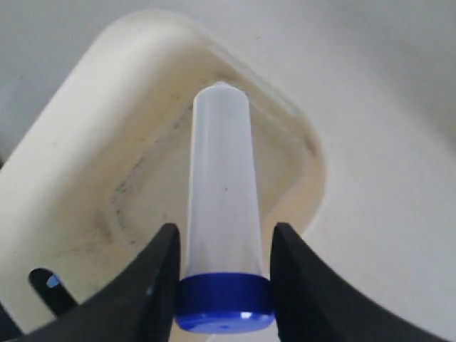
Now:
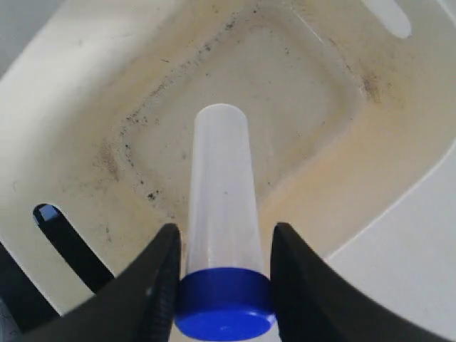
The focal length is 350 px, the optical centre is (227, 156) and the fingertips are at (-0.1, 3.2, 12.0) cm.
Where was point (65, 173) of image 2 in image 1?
[60, 241]
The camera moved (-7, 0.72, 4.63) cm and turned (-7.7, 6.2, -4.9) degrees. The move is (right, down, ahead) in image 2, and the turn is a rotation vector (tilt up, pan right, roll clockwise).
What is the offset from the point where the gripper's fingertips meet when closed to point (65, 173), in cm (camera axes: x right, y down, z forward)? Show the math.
In image 1: (60, 241)
Lens distortion: small
Without the rotation = (60, 241) rotated by (7.7, -6.2, 4.9) degrees = (10, 179)
Shift in x = 10 - 65 = -55 px
Pixels from centre = 10 - 227 = -217 px
Depth = (focal length · move right - pixels from centre · move ahead) / shift = (350 · (-7) - (-217) · 4.63) / (-55) = (-2450 - (-1004.71)) / (-55) = -1445.29 / (-55) = 26.3 cm
Right of the camera = (x - centre x) · depth / focal length = (65 - 227) · 26.3 / 350 = -12.2 cm
Down from the camera = (y - centre y) · depth / focal length = (173 - 156) · 26.3 / 350 = 1.3 cm
Offset = (right, down, depth) - fingertips = (-12.2, 1.3, 26.3) - (-0.1, 3.2, 12.0) = (-12.1, -1.9, 14.3) cm
Would the fingertips close on that exact spot? no
